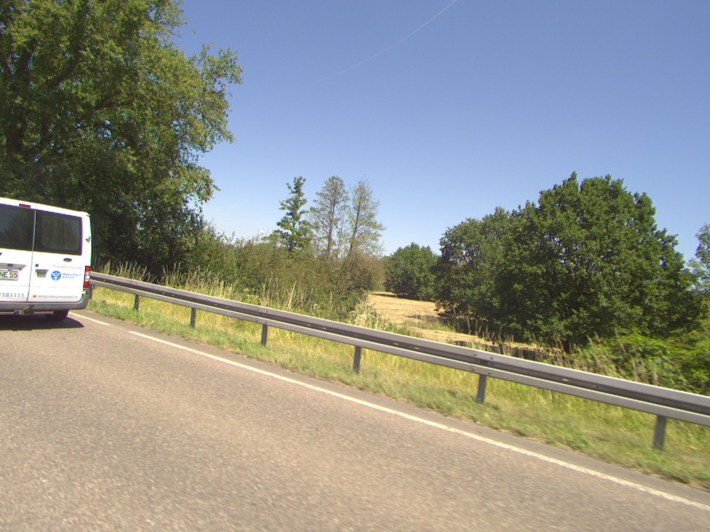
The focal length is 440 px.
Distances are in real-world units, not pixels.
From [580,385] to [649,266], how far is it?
26704 mm

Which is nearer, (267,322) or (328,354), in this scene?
(267,322)

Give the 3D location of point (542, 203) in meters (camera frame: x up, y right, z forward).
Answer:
(4.28, 13.40, 31.36)

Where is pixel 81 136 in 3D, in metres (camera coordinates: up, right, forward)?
(5.39, -11.85, 19.15)

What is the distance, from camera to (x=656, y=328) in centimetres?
2782

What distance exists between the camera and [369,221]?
61.9 m

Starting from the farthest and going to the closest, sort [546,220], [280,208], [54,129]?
1. [280,208]
2. [546,220]
3. [54,129]

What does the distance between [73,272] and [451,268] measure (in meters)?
57.3

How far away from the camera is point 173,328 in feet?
28.1

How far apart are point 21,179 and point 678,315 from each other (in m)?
39.5

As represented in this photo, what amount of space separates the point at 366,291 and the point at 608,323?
54.0ft

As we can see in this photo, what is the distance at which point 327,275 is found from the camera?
31610 millimetres

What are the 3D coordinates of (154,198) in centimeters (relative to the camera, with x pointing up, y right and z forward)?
(358, -1116, 2442)

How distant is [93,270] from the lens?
680 centimetres

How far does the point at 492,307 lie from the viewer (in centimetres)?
3567

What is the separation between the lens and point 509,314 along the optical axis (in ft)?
119

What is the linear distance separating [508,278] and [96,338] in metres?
31.0

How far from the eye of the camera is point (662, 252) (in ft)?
99.3

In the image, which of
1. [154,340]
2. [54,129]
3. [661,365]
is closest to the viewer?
[154,340]

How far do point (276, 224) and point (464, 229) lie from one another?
26.0 meters

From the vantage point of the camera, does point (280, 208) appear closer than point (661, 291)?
No

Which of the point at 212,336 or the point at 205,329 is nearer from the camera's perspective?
the point at 212,336

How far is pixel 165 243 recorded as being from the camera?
25018 millimetres
